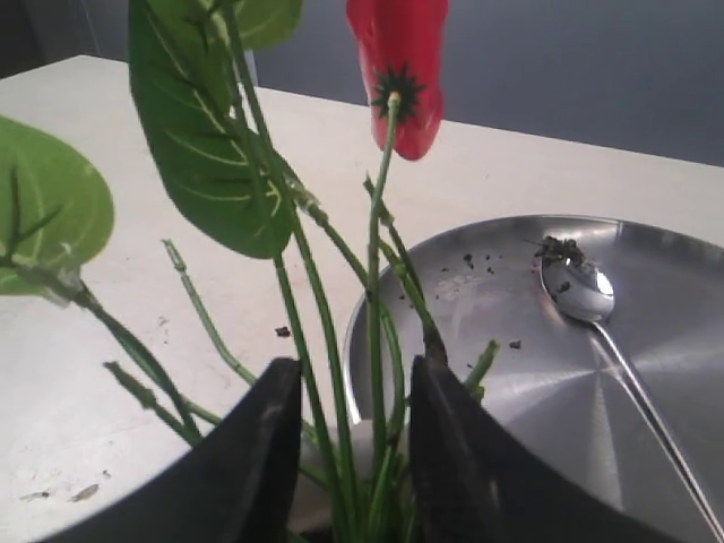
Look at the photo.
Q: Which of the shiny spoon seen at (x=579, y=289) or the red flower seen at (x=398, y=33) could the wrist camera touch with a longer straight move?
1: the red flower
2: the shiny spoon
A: 2
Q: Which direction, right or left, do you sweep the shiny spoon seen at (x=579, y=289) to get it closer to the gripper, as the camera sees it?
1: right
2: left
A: 2
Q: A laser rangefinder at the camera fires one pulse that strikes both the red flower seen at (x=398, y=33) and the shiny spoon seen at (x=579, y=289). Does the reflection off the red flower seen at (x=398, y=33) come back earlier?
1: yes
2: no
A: 1
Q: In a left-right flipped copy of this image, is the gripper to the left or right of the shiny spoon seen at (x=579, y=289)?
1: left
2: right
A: 2
